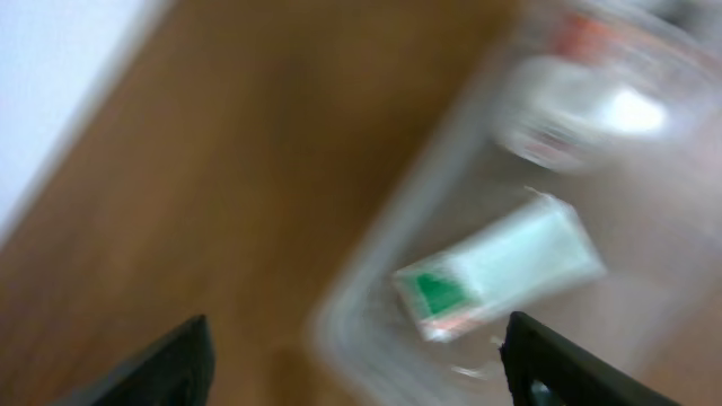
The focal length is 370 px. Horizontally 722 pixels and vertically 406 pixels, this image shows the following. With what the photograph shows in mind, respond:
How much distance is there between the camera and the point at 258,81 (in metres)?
0.34

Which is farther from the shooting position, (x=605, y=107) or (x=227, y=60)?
(x=227, y=60)

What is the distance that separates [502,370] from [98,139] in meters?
0.42

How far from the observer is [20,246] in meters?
0.36

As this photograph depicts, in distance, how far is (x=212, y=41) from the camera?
1.147 feet

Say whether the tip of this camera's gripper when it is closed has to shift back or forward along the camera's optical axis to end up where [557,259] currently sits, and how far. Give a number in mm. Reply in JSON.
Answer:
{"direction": "forward", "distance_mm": 147}

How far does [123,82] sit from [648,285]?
0.49 m

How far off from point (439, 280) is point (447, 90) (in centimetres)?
15.4

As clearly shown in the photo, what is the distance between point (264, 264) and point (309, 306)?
5.3 cm

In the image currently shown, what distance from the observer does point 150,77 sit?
358mm

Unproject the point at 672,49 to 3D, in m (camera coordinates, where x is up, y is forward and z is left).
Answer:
(0.117, 0.273, -0.234)

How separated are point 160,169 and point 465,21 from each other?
30.3 cm

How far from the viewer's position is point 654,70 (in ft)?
0.90

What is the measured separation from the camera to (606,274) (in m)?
0.26

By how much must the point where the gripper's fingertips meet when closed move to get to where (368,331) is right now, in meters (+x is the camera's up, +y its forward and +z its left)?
(-0.066, 0.194, -0.006)

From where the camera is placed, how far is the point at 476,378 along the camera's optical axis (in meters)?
0.27

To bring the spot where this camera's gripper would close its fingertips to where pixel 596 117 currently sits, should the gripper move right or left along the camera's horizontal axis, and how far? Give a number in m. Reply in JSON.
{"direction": "right", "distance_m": 0.118}

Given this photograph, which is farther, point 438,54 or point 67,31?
point 67,31

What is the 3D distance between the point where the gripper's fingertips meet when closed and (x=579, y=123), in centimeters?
16.4

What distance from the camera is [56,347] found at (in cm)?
34.1

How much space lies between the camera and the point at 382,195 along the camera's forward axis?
0.987 ft

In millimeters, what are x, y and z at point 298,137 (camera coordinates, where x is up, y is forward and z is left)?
(59, 321, 56)

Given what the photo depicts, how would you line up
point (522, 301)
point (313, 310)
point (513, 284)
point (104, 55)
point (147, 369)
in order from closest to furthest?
1. point (147, 369)
2. point (513, 284)
3. point (522, 301)
4. point (313, 310)
5. point (104, 55)

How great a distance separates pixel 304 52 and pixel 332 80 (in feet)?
0.13

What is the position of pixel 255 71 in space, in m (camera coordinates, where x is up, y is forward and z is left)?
(0.123, 0.337, 0.098)

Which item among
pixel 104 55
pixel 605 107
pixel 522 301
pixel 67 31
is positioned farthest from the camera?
pixel 104 55
